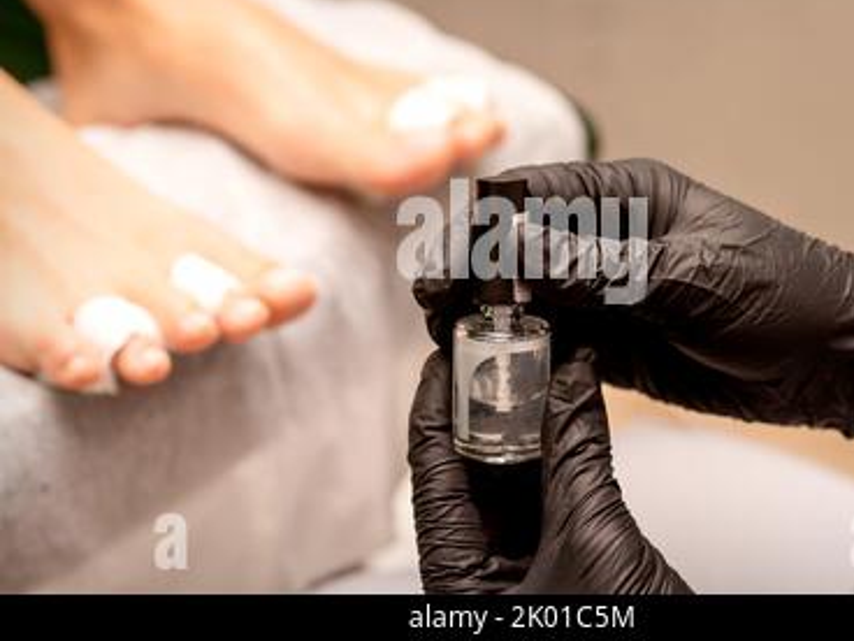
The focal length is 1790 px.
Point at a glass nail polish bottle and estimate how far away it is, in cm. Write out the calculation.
Position in the image: (500, 363)
Opposite edges: (497, 463), (504, 179)
Apparent size = sqrt((504 - 497)^2 + (463 - 179)^2) = 284 px
True size ≈ 7.7 cm
Depth = focal length * true size / apparent size = 1790 * 7.7 / 284 = 48.5 cm
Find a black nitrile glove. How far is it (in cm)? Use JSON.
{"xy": [748, 310], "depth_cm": 54.0}
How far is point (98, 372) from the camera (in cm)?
57.7
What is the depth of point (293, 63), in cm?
68.7
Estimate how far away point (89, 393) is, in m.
0.585
